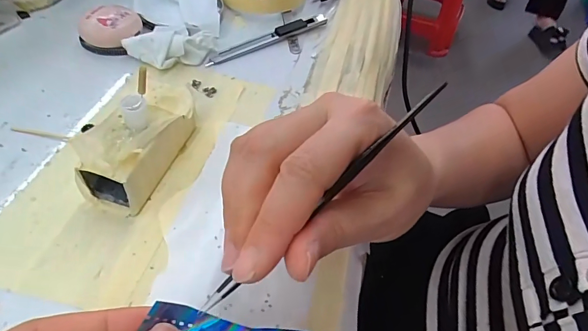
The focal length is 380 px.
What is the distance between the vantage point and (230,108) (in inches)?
11.13

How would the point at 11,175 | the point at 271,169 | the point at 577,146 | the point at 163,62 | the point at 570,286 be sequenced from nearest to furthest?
the point at 271,169 < the point at 570,286 < the point at 577,146 < the point at 11,175 < the point at 163,62

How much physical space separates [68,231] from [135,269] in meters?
0.045

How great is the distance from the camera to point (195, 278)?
198 mm

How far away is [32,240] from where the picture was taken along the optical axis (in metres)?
0.203

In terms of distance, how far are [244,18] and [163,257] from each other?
10.12 inches

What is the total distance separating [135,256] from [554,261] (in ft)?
0.713

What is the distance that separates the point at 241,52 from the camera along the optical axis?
12.81 inches

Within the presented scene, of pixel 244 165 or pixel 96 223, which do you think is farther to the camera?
pixel 96 223

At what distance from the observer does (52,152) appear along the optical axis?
0.789 ft

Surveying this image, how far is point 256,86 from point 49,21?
207mm

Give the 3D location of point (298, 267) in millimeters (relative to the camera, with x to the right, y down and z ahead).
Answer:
(2, 35, 132)

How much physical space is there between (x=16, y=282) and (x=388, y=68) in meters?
0.313

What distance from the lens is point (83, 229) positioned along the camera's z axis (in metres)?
0.210

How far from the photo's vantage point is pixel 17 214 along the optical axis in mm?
212

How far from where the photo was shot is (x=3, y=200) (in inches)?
8.53

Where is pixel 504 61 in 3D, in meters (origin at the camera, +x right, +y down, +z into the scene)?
(1.085, -0.539, 1.924)

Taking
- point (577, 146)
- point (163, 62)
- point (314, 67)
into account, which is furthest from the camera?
point (314, 67)

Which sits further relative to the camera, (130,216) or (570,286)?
(130,216)

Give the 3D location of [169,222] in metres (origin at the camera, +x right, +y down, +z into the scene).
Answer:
(-0.072, 0.032, 0.216)

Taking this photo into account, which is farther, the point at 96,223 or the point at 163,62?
the point at 163,62

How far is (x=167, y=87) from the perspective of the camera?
0.243 meters

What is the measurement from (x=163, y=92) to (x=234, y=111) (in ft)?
0.196
